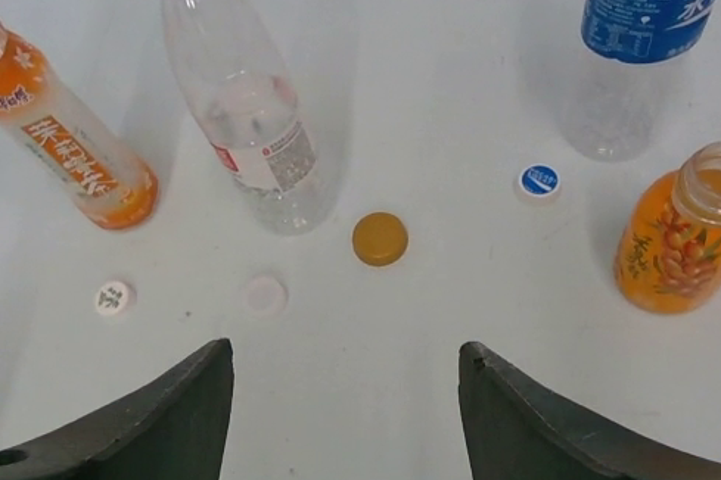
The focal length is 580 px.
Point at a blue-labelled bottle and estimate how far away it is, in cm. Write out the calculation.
Pixel: (645, 22)
Endpoints: (582, 23), (686, 52)
Size in pixels = √((686 - 582)² + (52 - 23)²) = 108 px
Actual size ≈ 6.1 cm
Depth = focal length × actual size / size in pixels = 580 × 6.1 / 108 = 32.8 cm
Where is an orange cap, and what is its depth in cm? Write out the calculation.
Pixel: (379, 237)
Endpoints: (353, 239), (407, 239)
Size in pixels = 407 - 353 = 54 px
Actual size ≈ 4.0 cm
Depth = focal length × actual size / size in pixels = 580 × 4.0 / 54 = 43.0 cm
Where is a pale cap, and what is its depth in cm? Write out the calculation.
Pixel: (263, 293)
Endpoints: (249, 312), (279, 283)
Size in pixels = √((279 - 249)² + (312 - 283)²) = 42 px
Actual size ≈ 3.0 cm
Depth = focal length × actual size / size in pixels = 580 × 3.0 / 42 = 41.4 cm
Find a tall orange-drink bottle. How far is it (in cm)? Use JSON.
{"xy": [40, 118], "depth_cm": 35.4}
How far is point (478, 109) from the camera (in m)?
0.464
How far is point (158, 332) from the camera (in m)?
0.433
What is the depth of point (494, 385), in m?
0.112
